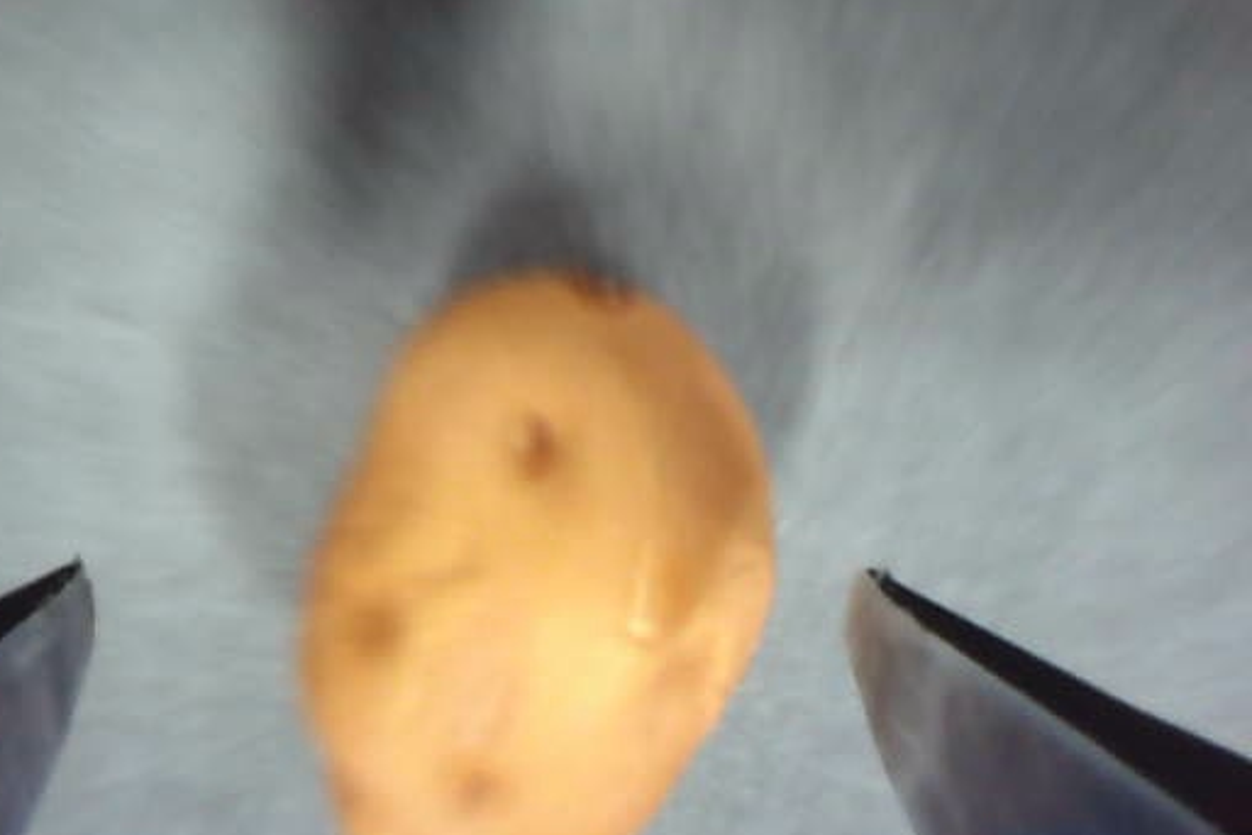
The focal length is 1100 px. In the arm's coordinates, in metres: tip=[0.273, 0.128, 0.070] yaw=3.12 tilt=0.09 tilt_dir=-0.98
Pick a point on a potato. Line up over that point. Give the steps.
Potato: pixel (535, 577)
Where the gripper would land: (495, 536)
Offset right in the image ≈ 0.005 m
Offset up in the image ≈ -0.005 m
Image right, in the arm's axes = (cos(yaw), sin(yaw)) = (cos(3.12), sin(3.12)) = (-1.000, 0.022)
Image up, in the arm's axes = (-sin(yaw), cos(yaw)) = (-0.022, -1.000)
Move = offset right · image right + offset up · image up = 0.005 · (-1.000, 0.022) + (-0.005) · (-0.022, -1.000) = (-0.005, 0.005) m
Target = tip + move = (0.273, 0.128) + (-0.005, 0.005) = (0.268, 0.133) m
Length of the move = √((-0.005)² + 0.005²) = 0.007 m
Lined up already (within 0.02 m)? 0.007 < 0.02, so yes
